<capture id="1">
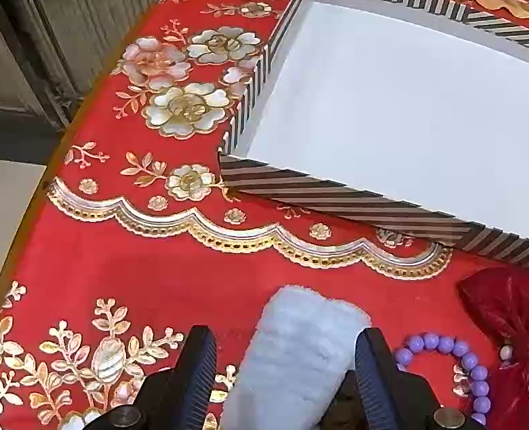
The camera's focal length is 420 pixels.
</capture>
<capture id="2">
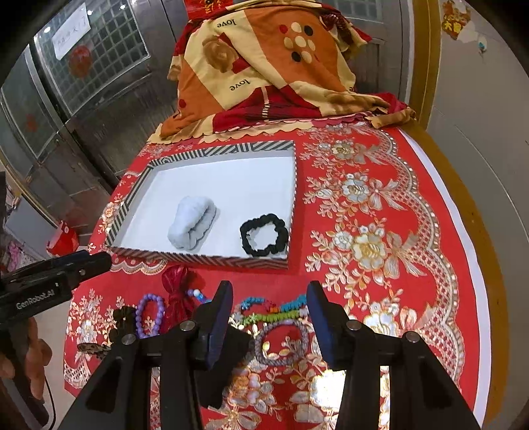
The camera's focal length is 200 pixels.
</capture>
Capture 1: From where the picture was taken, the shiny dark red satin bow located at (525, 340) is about 0.19 meters away.
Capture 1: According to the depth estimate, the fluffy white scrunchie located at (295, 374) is 0.17 meters from the camera.
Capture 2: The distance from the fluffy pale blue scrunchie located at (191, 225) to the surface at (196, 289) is 0.09 meters.
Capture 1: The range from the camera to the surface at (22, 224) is 0.25 meters.
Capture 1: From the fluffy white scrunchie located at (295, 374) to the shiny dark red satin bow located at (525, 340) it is 0.13 meters.
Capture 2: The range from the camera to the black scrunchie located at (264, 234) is 0.28 meters.
